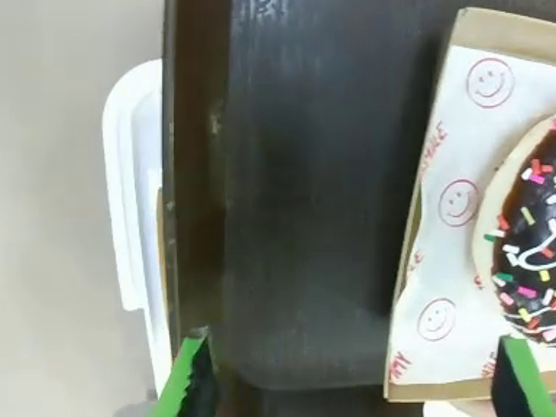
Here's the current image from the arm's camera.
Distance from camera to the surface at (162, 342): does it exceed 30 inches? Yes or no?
No

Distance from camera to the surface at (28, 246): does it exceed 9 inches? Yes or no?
Yes

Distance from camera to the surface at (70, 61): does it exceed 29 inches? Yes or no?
No

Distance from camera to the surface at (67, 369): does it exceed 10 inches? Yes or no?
Yes

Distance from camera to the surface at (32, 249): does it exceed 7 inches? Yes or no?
Yes

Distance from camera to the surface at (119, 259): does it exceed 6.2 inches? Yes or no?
Yes

